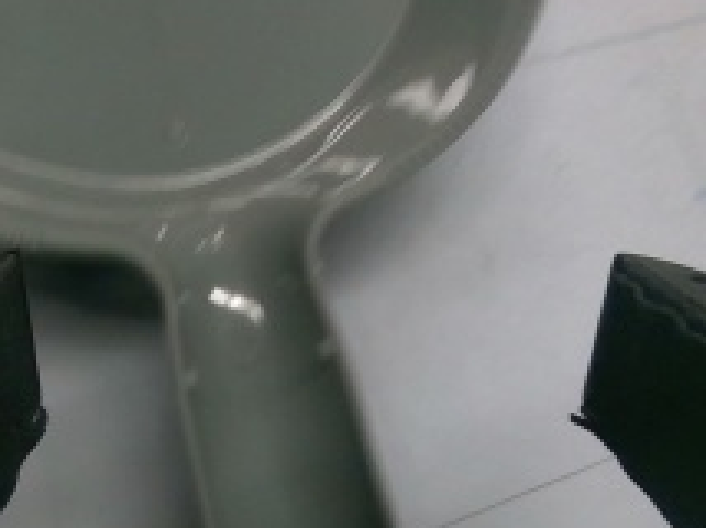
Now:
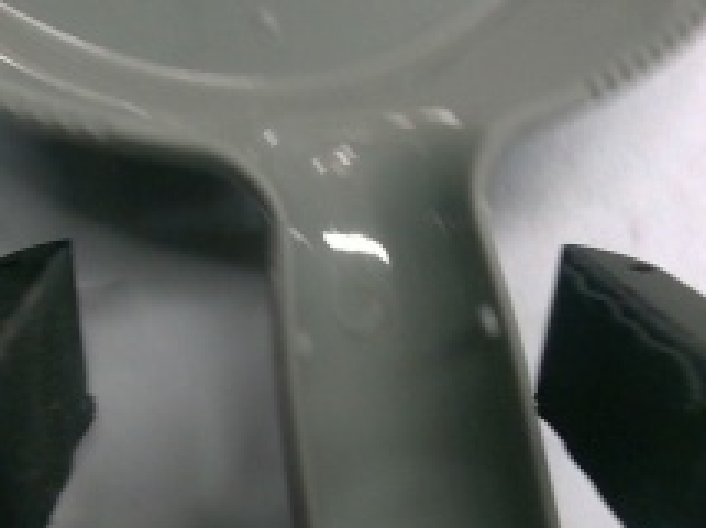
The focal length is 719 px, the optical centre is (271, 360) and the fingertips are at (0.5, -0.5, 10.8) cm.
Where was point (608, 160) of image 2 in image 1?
[460, 205]
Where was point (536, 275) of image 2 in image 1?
[406, 305]
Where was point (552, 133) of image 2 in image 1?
[411, 190]
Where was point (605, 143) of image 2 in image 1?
[456, 192]
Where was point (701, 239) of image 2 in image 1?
[542, 260]
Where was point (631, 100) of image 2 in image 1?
[474, 156]
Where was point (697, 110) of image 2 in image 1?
[529, 156]
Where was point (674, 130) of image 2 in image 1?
[512, 175]
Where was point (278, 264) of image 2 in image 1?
[167, 326]
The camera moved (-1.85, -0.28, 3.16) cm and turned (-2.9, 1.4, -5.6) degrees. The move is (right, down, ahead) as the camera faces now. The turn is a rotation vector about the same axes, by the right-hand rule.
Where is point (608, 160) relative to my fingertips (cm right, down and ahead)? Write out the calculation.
Same point in image 1: (460, 205)
Lens distortion: small
Corrected for the turn = (460, 205) rotated by (2.9, -1.4, 5.6) degrees = (459, 186)
Shift in x = 459 − 608 = -149 px
Pixels from centre = 459 − 271 = 188 px
Depth = (focal length × move right − pixels from centre × move ahead) / shift = (719 × (-1.85) − 188 × 3.16) / (-149) = (-1330.15 − 594.08) / (-149) = -1924.23 / (-149) = 12.9 cm
Right of the camera = (x − centre x) × depth / focal length = (608 − 271) × 12.9 / 719 = 6.0 cm
Down from the camera = (y − centre y) × depth / focal length = (160 − 360) × 12.9 / 719 = -3.6 cm
From the fingertips = (right, down, depth) − fingertips = (6.0, -3.6, 12.9) − (0.5, -0.5, 10.8) = (5.5, -3.1, 2.1) cm
Between the fingers? no
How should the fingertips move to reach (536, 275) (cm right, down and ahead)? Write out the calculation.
Same point in image 1: (406, 305)
Lens distortion: small
Corrected for the turn = (406, 305) rotated by (2.9, -1.4, 5.6) degrees = (395, 281)
Shift in x = 395 − 536 = -141 px
Pixels from centre = 395 − 271 = 124 px
Depth = (focal length × move right − pixels from centre × move ahead) / shift = (719 × (-1.85) − 124 × 3.16) / (-141) = (-1330.15 − 391.84) / (-141) = -1721.99 / (-141) = 12.2 cm
Right of the camera = (x − centre x) × depth / focal length = (536 − 271) × 12.2 / 719 = 4.5 cm
Down from the camera = (y − centre y) × depth / focal length = (275 − 360) × 12.2 / 719 = -1.4 cm
From the fingertips = (right, down, depth) − fingertips = (4.5, -1.4, 12.2) − (0.5, -0.5, 10.8) = (4.0, -0.9, 1.4) cm
Between the fingers? no
